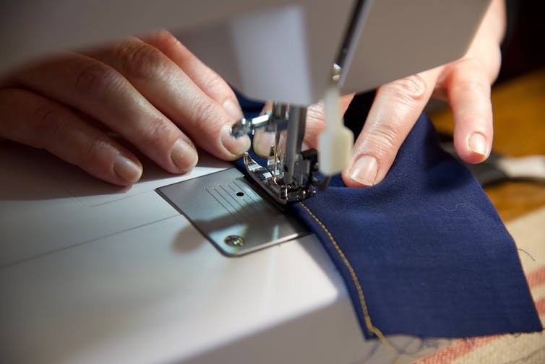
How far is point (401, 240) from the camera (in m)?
0.368
